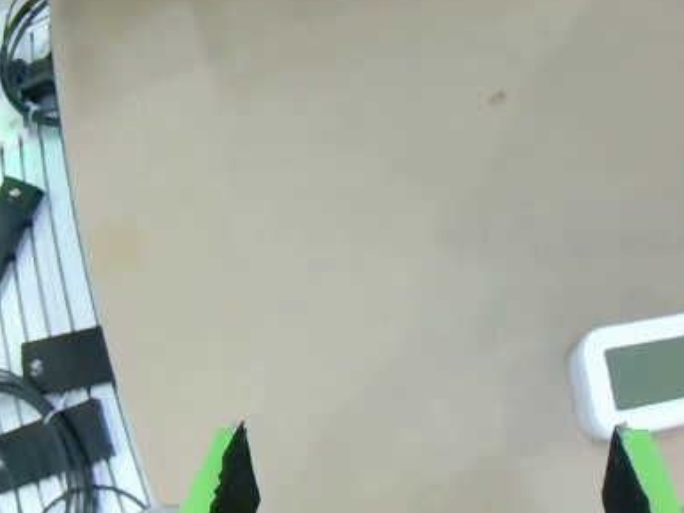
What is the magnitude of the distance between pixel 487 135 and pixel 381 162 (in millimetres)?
87

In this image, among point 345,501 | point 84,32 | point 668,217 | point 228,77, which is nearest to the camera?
point 345,501

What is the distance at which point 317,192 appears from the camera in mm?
491

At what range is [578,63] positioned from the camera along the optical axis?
503 millimetres

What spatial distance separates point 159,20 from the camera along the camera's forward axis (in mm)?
576

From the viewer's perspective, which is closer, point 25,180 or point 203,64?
point 203,64

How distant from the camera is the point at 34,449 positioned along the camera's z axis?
587 mm

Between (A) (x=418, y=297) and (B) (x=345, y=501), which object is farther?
(A) (x=418, y=297)

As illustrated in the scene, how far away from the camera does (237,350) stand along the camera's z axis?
458mm

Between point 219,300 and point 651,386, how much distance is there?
307 mm

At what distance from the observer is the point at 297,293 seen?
0.466m

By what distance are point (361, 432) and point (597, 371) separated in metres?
0.162

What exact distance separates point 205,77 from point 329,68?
111 mm

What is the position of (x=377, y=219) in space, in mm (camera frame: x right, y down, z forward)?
(26, -28, 478)

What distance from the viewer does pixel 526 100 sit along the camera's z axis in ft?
1.627

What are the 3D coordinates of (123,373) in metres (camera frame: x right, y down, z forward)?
(-0.166, 0.088, 0.463)

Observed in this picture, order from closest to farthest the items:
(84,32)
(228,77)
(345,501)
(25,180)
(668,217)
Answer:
(345,501) < (668,217) < (228,77) < (84,32) < (25,180)

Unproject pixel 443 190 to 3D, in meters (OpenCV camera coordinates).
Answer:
(0.076, -0.050, 0.478)

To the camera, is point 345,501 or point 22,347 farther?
point 22,347

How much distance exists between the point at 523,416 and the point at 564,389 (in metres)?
0.034

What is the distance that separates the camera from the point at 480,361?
0.432 metres

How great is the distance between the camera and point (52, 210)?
695mm

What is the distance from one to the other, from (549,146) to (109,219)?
1.181 feet
